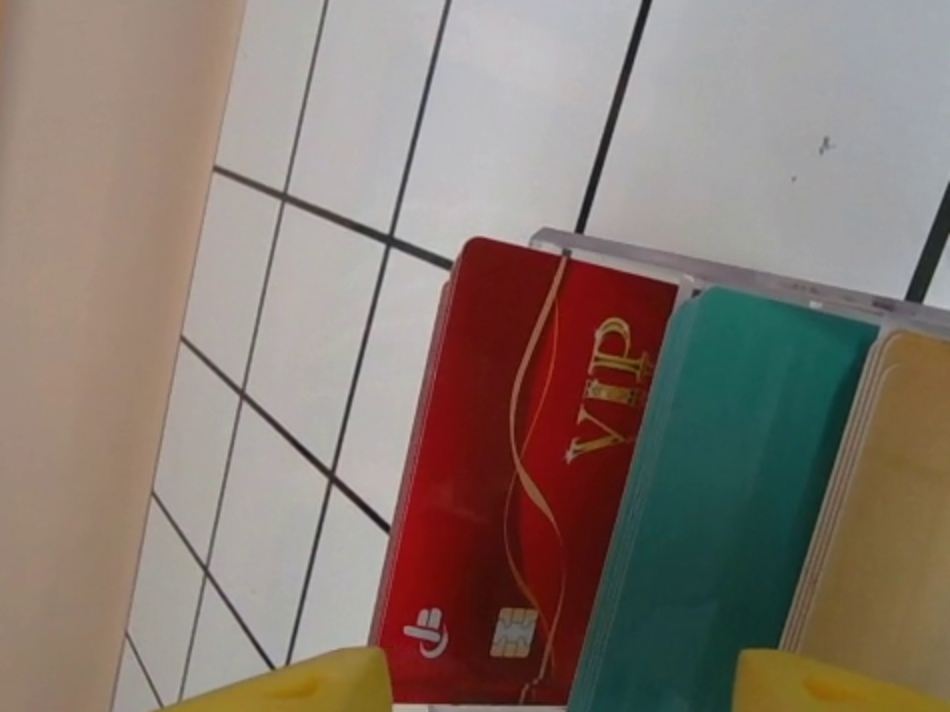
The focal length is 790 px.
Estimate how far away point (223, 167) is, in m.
0.431
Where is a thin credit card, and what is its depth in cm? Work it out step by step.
Pixel: (547, 339)
Edges: (455, 703), (568, 259)
Apparent size = sqrt((568 - 455)**2 + (703 - 259)**2) = 458 px
Real size ~ 9.1 cm
Distance = focal length * real size / apparent size = 790 * 9.1 / 458 = 15.7 cm
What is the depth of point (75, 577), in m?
0.509
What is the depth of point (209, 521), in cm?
41.7
